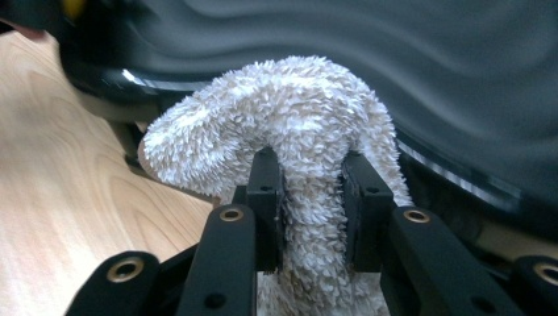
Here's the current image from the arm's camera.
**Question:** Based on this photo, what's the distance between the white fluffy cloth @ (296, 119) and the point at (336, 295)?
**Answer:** Measured in 3D, the distance from the white fluffy cloth @ (296, 119) to the point at (336, 295) is 5.7 centimeters.

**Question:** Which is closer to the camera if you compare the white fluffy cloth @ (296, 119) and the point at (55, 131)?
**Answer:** Between the white fluffy cloth @ (296, 119) and the point at (55, 131), the lens is nearest to the white fluffy cloth @ (296, 119).

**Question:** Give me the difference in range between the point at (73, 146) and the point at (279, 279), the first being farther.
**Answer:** The camera's distance to the point at (73, 146) is greater than its distance to the point at (279, 279) by 15.1 centimeters.

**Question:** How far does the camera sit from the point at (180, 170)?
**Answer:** From where the picture was taken, the point at (180, 170) is about 10.6 centimeters away.

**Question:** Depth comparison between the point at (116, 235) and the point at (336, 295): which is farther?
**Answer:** Ranking the point at (116, 235) and the point at (336, 295) by depth, the farther comes out as the point at (116, 235).

